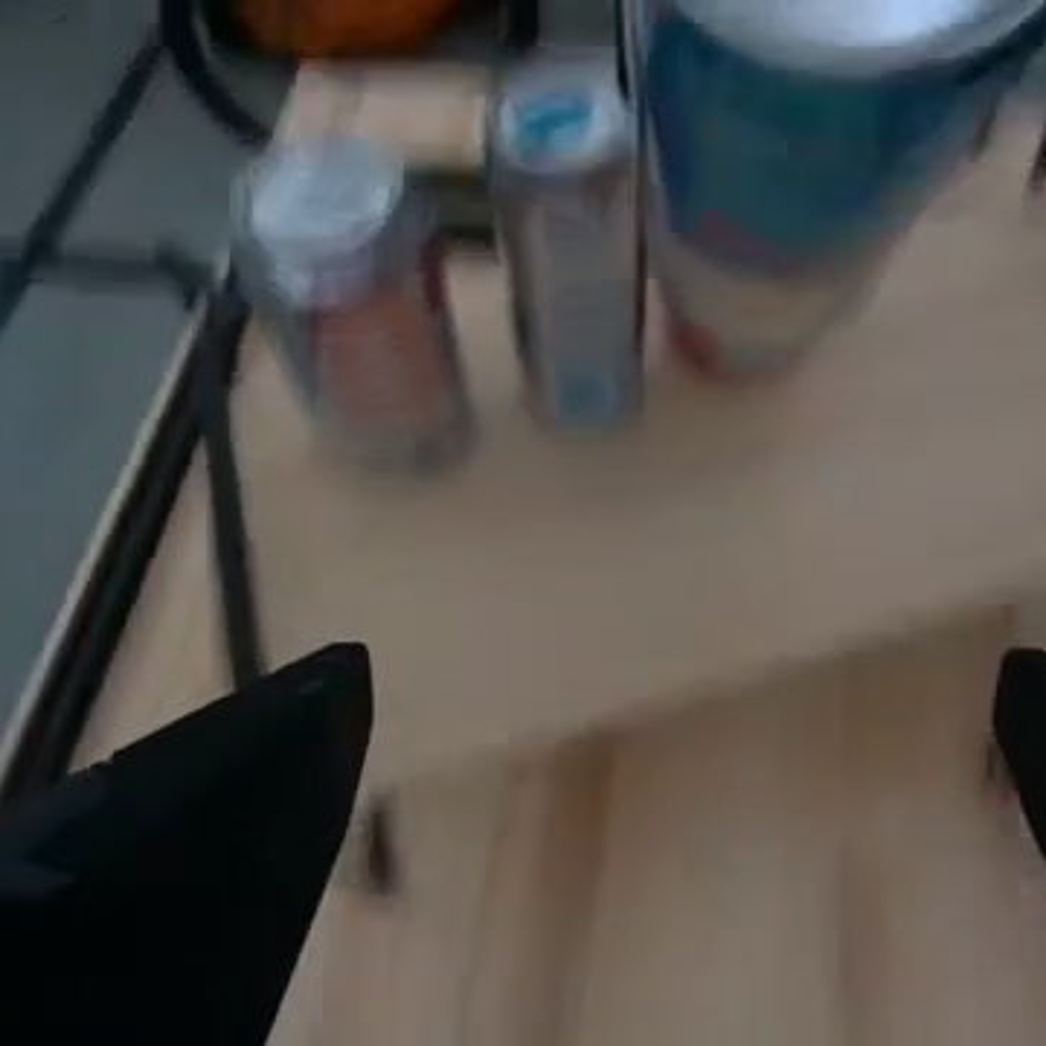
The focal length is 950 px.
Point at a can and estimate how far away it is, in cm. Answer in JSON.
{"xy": [341, 257], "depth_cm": 27.7}
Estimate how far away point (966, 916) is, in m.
0.425
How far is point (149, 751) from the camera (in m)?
0.076
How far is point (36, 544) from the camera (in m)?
1.560
